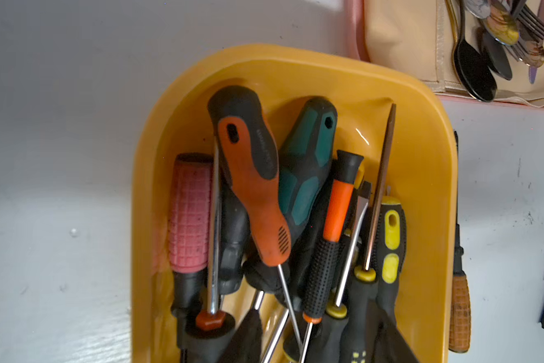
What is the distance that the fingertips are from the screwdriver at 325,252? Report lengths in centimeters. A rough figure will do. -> 6 centimeters, roughly.
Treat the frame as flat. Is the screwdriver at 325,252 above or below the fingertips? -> The screwdriver at 325,252 appears above the fingertips in the frame.
